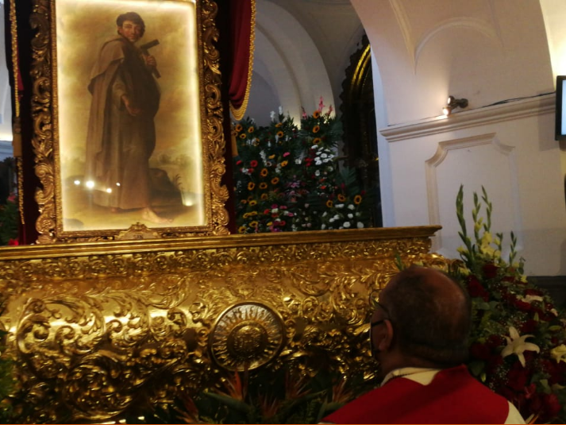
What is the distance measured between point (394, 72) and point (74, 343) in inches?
163

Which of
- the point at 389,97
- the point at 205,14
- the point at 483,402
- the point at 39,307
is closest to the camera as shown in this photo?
the point at 483,402

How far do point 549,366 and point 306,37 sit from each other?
22.0 ft

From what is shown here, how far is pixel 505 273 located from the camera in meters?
2.24

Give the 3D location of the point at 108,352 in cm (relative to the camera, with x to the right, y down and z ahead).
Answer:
(-71, 57, 234)

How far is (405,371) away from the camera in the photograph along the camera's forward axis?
129 cm

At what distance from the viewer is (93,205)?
381cm

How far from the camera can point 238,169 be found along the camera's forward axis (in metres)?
5.97

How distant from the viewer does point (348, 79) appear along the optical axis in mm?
8132

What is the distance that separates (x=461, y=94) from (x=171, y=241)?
3412 mm

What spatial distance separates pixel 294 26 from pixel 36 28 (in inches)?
183

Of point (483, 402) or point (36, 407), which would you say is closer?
point (483, 402)

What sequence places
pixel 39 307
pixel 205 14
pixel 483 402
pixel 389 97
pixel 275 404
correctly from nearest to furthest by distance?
pixel 483 402 < pixel 275 404 < pixel 39 307 < pixel 205 14 < pixel 389 97

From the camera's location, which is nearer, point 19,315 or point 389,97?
point 19,315

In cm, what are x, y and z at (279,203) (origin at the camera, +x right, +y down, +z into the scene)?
(-3, -9, 570)

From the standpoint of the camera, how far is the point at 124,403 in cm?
233

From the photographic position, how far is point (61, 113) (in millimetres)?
3813

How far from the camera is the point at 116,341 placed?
2360mm

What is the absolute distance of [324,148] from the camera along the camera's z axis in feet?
19.1

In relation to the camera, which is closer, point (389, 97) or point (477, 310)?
point (477, 310)

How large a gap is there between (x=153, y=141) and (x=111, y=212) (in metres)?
0.57

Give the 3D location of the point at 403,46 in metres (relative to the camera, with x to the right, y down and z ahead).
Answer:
(1.11, -1.53, 5.28)

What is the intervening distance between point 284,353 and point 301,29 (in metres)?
6.21
